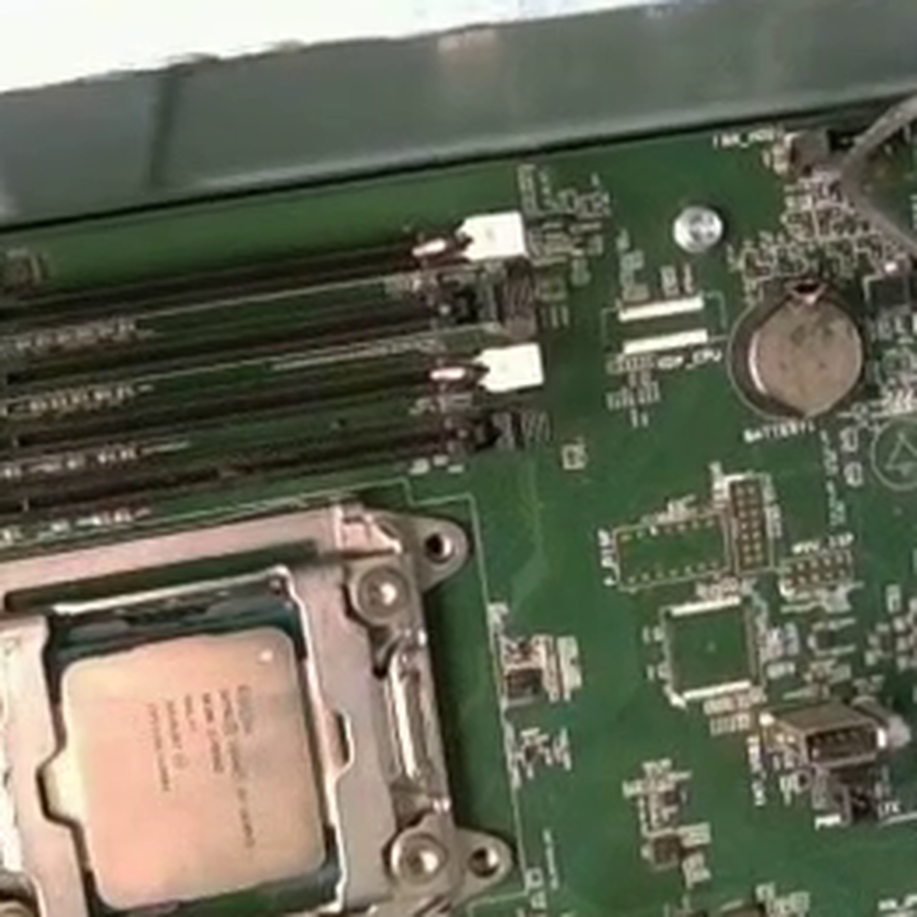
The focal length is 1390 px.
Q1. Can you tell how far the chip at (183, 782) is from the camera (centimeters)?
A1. 22.6

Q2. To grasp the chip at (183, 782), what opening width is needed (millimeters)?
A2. 42

